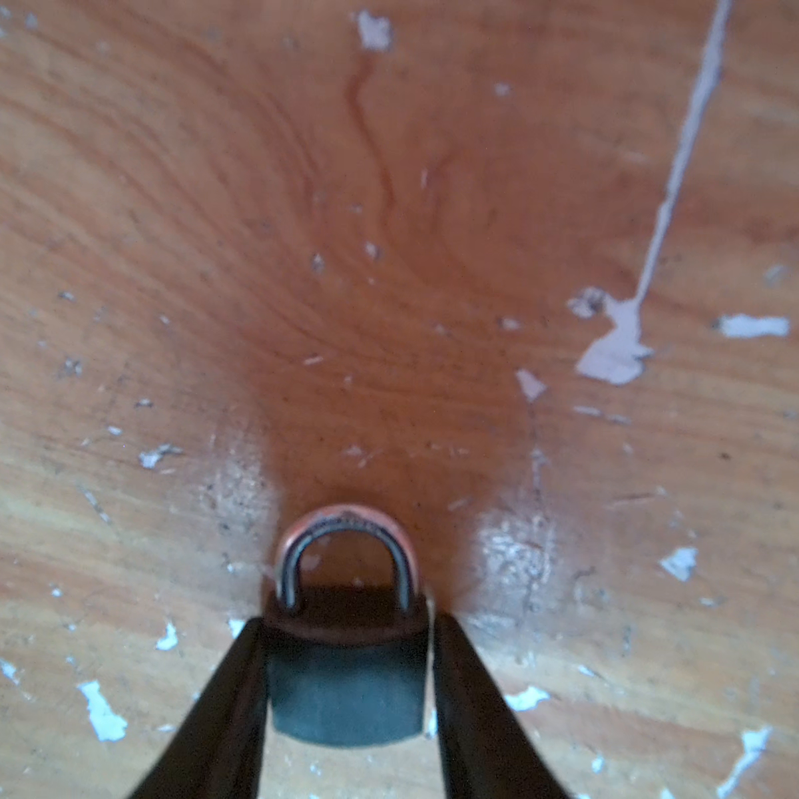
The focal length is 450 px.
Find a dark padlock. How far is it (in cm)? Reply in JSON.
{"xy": [346, 636], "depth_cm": 8.5}
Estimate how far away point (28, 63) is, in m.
0.067
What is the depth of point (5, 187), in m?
0.073
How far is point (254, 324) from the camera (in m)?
0.077
